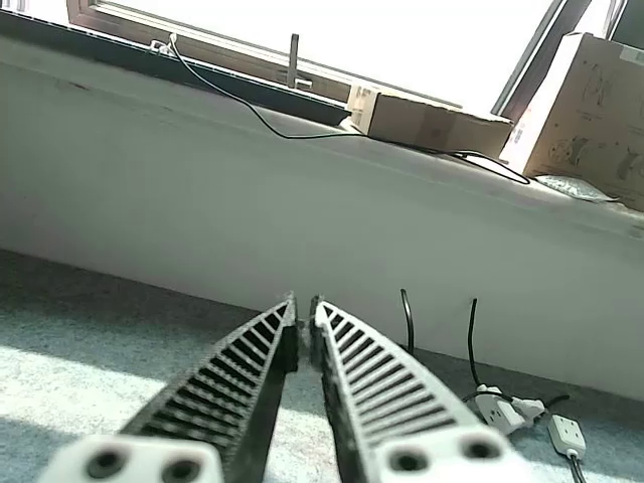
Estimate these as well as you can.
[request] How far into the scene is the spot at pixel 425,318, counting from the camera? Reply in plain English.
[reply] I'd estimate 63.5 cm.
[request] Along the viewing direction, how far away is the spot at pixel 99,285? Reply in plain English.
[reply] It's roughly 55.7 cm from the lens.
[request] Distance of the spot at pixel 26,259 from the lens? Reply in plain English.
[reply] Close to 56.8 cm.
